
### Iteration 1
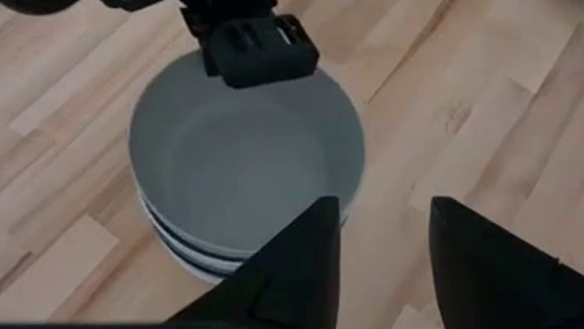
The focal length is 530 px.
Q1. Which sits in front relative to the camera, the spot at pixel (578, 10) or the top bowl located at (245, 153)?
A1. the top bowl located at (245, 153)

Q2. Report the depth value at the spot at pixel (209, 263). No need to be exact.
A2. 0.38m or so.

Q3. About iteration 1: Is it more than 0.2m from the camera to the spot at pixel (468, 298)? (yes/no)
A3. No


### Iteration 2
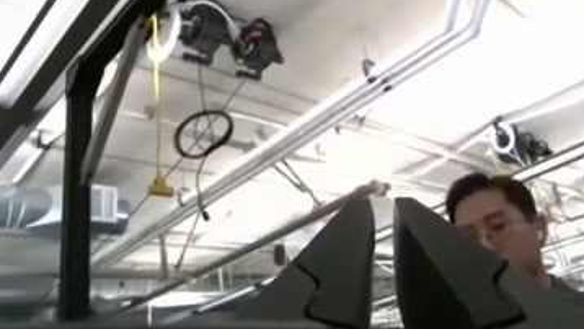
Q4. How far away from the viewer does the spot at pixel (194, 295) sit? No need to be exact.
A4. 6.28m or so.

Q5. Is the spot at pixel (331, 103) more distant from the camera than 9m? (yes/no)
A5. No

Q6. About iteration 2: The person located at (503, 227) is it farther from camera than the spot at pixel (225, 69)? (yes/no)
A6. No

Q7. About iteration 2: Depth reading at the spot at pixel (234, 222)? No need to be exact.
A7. That's 5.47m.

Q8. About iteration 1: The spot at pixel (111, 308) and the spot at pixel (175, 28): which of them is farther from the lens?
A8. The farther one is the spot at pixel (175, 28).

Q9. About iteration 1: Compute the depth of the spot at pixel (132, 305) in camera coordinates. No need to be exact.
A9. Maybe 0.46m.

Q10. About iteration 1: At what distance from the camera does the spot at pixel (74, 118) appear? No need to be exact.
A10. Roughly 0.52m.

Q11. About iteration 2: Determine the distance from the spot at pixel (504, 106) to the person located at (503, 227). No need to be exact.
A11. I get 3.76m.

